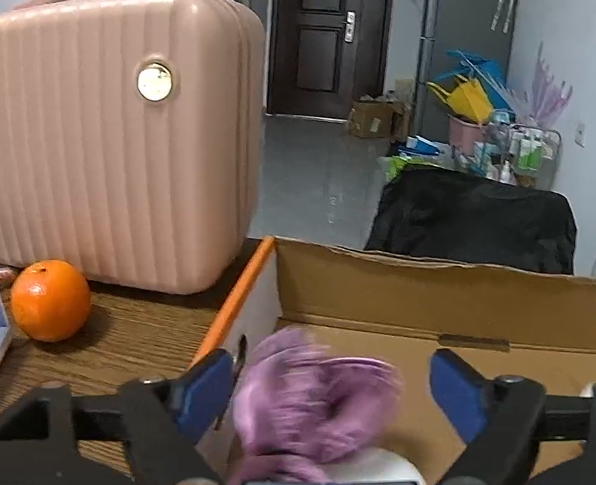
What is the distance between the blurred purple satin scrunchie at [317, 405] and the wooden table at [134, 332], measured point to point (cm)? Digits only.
19.0
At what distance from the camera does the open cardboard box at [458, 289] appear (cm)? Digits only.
31.2
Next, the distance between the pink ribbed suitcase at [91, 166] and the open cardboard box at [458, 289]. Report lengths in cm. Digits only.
28.1
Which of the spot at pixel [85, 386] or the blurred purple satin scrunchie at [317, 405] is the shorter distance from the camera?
blurred purple satin scrunchie at [317, 405]
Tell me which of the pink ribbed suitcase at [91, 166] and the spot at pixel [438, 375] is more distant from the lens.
pink ribbed suitcase at [91, 166]
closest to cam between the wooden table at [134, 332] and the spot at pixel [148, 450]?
spot at pixel [148, 450]
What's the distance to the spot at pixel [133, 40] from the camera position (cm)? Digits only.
26.6
